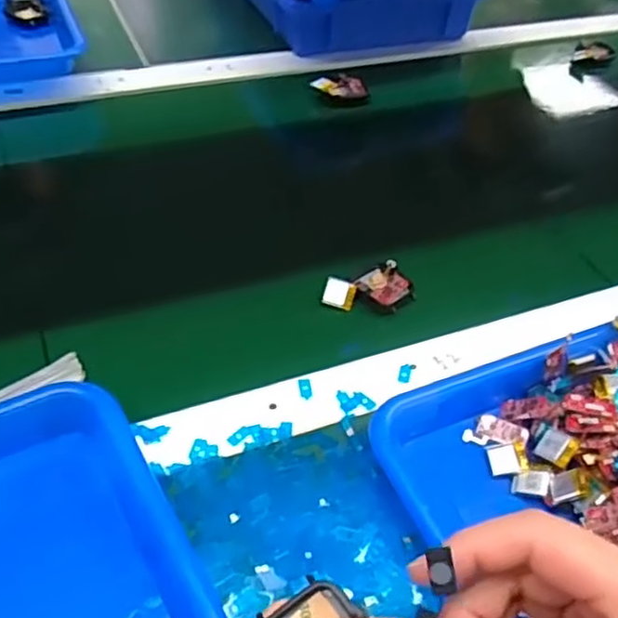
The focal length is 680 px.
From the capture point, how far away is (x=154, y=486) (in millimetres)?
350

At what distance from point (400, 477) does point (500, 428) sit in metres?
0.082

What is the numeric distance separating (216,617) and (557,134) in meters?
1.539

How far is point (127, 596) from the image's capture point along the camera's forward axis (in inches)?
13.19

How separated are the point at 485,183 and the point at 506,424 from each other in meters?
0.869

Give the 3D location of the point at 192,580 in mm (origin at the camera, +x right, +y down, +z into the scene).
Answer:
(-54, 128, 318)

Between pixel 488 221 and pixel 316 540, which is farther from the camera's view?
pixel 488 221

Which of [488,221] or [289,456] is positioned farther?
[488,221]

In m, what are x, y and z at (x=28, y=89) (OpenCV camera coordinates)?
(-0.263, -0.205, 0.665)

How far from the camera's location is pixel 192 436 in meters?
0.403

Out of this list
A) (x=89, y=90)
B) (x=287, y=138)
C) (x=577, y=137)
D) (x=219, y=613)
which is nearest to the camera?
(x=219, y=613)

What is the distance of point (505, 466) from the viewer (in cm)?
38.7

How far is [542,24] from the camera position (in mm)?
971

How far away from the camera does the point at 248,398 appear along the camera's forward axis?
42.4 cm

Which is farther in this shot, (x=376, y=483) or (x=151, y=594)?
(x=376, y=483)

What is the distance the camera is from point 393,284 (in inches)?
19.44

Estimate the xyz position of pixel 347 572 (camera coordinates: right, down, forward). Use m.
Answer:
(0.020, 0.137, 0.347)

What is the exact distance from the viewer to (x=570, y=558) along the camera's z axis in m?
0.210

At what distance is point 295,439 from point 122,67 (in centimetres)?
46.9

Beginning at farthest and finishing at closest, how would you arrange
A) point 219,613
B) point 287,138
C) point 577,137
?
point 577,137 → point 287,138 → point 219,613

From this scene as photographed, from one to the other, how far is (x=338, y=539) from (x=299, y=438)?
2.70 inches

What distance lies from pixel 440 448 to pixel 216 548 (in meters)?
0.142

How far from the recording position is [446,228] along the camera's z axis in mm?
1198
